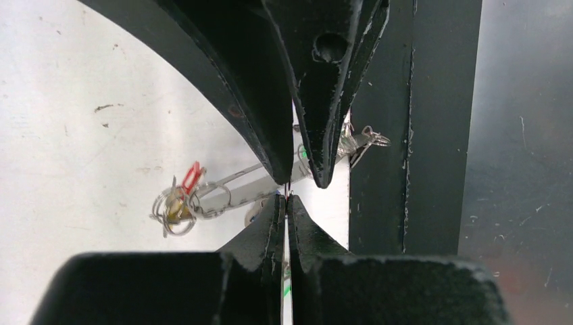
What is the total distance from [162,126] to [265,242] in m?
0.231

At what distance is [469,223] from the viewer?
0.326 m

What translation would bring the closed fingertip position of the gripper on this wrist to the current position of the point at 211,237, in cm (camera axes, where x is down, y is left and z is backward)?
(5.6, 8.1, -15.5)

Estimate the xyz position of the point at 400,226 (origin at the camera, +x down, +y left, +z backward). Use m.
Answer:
(0.066, -0.120, -0.319)

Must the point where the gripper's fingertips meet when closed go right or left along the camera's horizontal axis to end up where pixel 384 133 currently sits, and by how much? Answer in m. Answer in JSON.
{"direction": "right", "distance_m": 0.096}

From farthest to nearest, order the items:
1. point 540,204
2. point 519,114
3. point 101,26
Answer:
1. point 540,204
2. point 519,114
3. point 101,26

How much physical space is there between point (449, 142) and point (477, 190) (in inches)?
2.60

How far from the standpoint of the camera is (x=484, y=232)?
33.0 centimetres

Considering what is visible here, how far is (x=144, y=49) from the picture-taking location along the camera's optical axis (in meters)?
0.263

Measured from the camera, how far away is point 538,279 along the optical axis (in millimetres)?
350

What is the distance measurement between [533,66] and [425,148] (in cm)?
13.7

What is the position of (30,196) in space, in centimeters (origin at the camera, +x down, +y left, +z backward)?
(3.0, 25.2, -28.1)

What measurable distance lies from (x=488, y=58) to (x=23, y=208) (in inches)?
18.97

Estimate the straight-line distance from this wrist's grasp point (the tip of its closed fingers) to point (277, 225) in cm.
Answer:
4.8

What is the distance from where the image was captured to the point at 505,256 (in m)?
0.339

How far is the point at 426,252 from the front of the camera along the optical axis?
328mm

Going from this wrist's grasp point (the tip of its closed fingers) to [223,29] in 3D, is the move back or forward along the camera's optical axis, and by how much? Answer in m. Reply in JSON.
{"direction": "back", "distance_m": 0.071}

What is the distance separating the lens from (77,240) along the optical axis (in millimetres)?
294

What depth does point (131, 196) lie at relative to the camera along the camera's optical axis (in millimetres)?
289

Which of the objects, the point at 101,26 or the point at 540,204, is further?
the point at 540,204

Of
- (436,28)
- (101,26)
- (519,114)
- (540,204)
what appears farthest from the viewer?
(540,204)

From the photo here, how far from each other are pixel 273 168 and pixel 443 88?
0.792ft

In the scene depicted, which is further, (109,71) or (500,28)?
(500,28)

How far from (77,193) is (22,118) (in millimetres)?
82

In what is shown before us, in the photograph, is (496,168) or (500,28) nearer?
(500,28)

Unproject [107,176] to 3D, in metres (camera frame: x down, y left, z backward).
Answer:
(0.010, 0.179, -0.283)

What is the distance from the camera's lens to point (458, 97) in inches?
11.61
